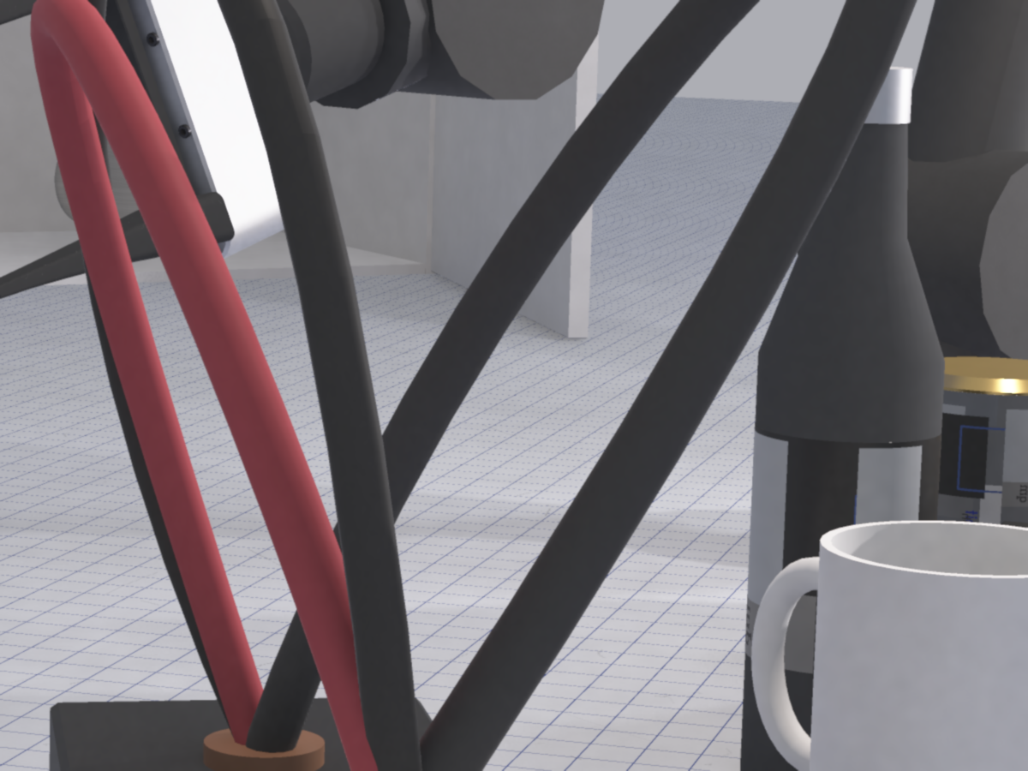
**please estimate depth for the spot at [920, 88]**
It's about 1.35 metres away.

**please estimate depth for the spot at [926, 555]**
It's about 0.91 metres away.

**please estimate depth for the mug at [905, 649]**
It's about 0.84 metres away.

**please estimate depth for the spot at [397, 94]**
It's about 2.49 metres away.

**please estimate depth for the spot at [648, 315]**
It's about 2.23 metres away.

**please estimate depth for the spot at [608, 260]**
It's about 2.61 metres away.

**Determine whether the spot at [967, 347] or the spot at [249, 45] is closer to the camera.**
The spot at [249, 45] is nearer.

